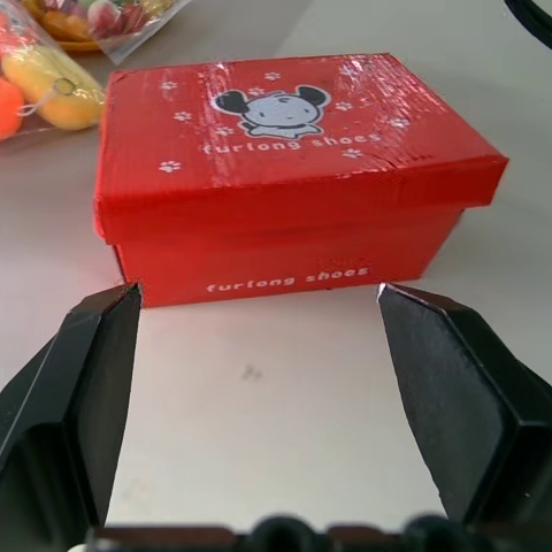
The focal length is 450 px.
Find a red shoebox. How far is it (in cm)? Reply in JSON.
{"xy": [266, 177], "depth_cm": 20.6}
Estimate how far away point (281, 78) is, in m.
0.276
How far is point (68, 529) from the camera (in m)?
0.066
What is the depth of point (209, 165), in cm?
21.5
